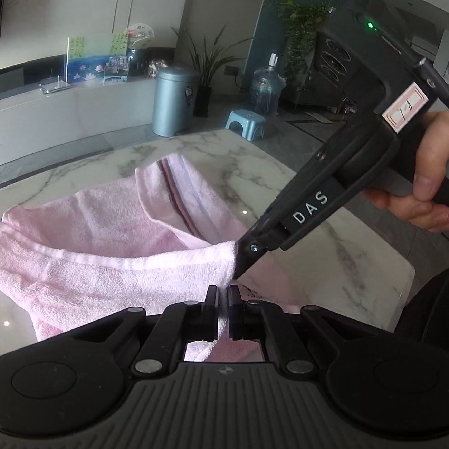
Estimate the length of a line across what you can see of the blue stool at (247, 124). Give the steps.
Actual size: about 25.6 cm
Edge pixels: (229, 115), (264, 133)
Size in the image = sqrt((264 - 229)^2 + (133 - 115)^2) = 39 px
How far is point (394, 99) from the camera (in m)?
0.09
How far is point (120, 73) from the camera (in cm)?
119.8
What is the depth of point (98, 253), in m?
0.29
